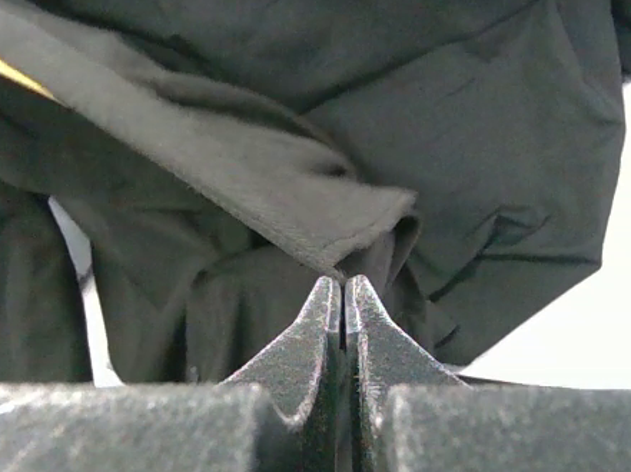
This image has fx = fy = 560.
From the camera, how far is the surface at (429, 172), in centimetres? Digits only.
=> 45.8
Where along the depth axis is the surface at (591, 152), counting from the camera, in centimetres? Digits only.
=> 40.5
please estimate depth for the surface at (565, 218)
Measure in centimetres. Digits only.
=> 41.8
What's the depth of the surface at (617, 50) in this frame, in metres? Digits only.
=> 0.425
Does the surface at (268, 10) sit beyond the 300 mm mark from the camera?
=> yes
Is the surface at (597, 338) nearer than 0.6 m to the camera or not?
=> yes
